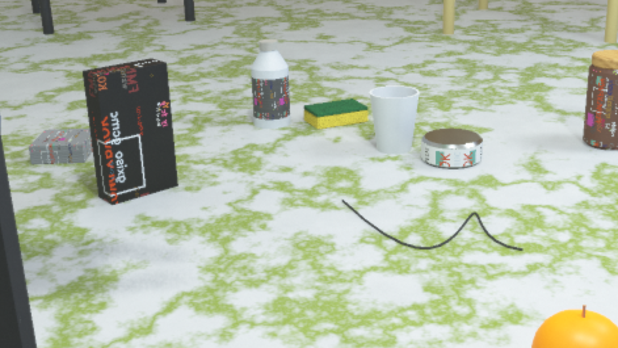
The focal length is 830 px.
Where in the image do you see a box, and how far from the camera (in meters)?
(131,129), 1.050 meters

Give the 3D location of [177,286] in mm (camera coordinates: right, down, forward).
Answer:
(-133, 114, 846)

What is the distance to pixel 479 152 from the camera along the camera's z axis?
3.774 ft

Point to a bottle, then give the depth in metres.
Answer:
[270, 87], 1.325 metres

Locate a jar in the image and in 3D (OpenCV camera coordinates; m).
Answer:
(613, 100), at (0.427, -0.103, 1.166)

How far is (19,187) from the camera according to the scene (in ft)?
3.72

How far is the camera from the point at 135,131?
3.460ft

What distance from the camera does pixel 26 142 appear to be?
1.32 meters

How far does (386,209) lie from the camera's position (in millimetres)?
1018

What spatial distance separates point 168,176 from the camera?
3.617 feet

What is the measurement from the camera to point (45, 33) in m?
2.20

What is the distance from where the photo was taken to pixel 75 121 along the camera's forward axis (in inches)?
56.09

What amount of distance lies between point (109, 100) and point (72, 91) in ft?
2.11

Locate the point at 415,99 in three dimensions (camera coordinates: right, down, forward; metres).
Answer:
(0.151, -0.106, 1.186)

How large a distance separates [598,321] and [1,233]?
46.5 centimetres
